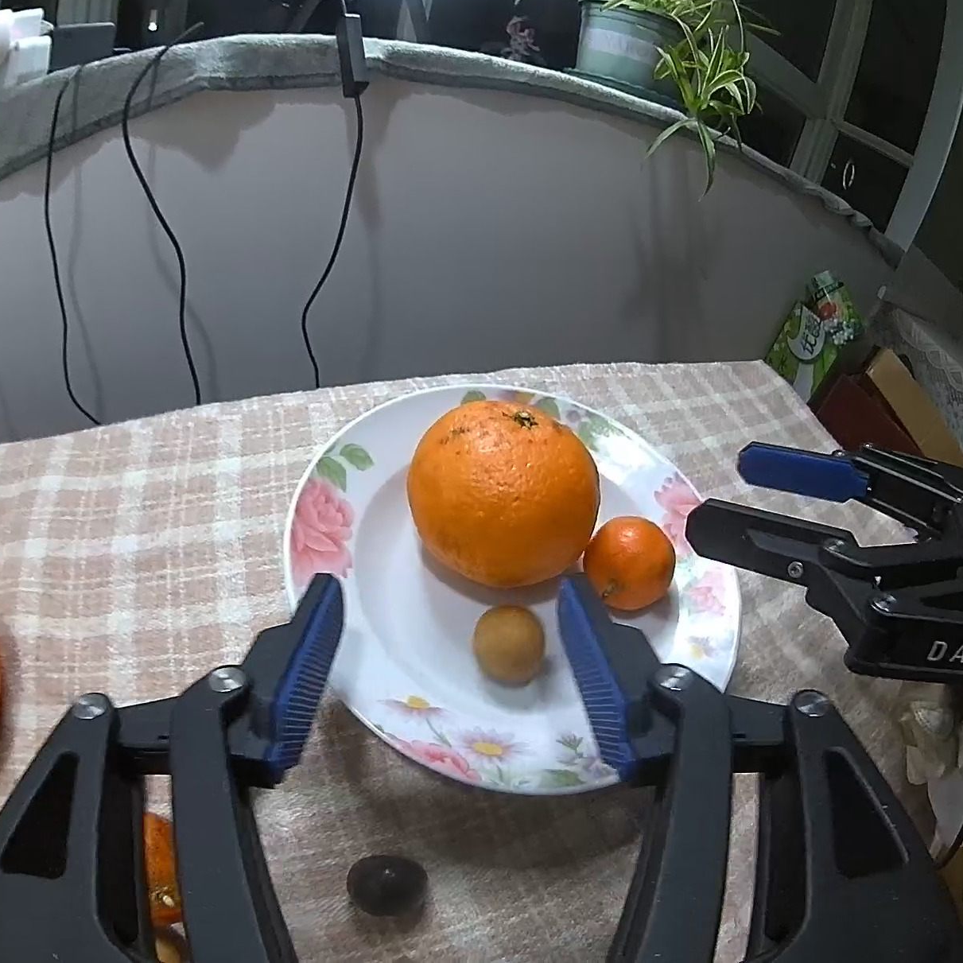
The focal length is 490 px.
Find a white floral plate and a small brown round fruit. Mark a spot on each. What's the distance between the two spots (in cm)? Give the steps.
White floral plate: pixel (405, 670), depth ≈ 14.9 cm
Small brown round fruit: pixel (506, 634), depth ≈ 15.1 cm
Difference in the image plane ≈ 3.5 cm
Depth difference = 15.1 - 14.9 = 0.2 cm
Distance = sqrt(difference in the image plane^2 + depth difference^2) = sqrt(3.5^2 + 0.2^2) = 3.5 cm
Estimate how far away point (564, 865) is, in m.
0.12
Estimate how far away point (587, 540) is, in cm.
17.7
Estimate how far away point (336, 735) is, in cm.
14.5
